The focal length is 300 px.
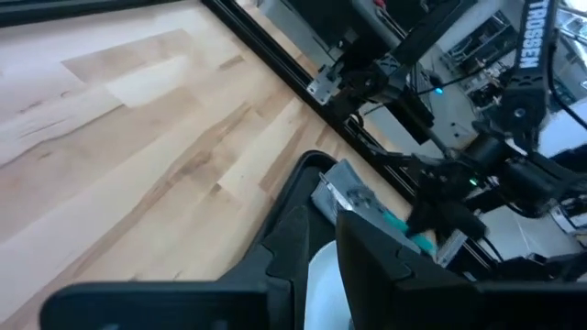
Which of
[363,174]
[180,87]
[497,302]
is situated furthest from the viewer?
[363,174]

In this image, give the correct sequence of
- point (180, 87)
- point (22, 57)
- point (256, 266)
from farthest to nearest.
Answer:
point (180, 87)
point (22, 57)
point (256, 266)

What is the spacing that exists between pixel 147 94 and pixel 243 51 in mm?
259

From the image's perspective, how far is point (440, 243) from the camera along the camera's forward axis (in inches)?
26.87

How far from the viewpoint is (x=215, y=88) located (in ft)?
1.545

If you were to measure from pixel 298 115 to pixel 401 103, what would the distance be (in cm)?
42.7

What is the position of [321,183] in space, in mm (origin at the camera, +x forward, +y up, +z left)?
(495, -26, -42)

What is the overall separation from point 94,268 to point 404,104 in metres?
0.838

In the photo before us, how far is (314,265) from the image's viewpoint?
379 mm

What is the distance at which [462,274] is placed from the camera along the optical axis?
740mm

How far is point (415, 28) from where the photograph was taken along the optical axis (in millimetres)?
520

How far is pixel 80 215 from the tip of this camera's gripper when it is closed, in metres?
0.254

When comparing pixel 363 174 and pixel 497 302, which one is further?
pixel 363 174

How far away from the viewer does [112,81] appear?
0.358 meters

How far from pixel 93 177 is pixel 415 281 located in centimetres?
31.8

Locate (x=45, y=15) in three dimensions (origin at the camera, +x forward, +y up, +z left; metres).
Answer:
(0.342, 0.178, 0.292)

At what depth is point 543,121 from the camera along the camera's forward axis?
0.396m

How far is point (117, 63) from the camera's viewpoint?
1.233ft

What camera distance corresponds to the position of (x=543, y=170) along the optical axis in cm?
40.5

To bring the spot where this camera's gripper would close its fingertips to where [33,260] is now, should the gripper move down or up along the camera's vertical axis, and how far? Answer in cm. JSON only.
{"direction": "down", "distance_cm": 5.3}

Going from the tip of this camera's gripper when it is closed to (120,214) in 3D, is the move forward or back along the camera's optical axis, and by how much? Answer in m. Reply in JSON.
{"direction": "forward", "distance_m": 0.175}

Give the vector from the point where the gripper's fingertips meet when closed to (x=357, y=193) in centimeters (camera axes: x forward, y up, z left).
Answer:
(42.2, -2.7, -9.9)

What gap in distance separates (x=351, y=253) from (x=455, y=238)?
670mm

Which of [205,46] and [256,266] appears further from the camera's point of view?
[205,46]

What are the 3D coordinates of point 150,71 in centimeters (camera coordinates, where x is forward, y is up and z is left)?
(40.3, 13.1, 19.8)

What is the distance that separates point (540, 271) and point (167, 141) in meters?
0.877

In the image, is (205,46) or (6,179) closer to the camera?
(6,179)
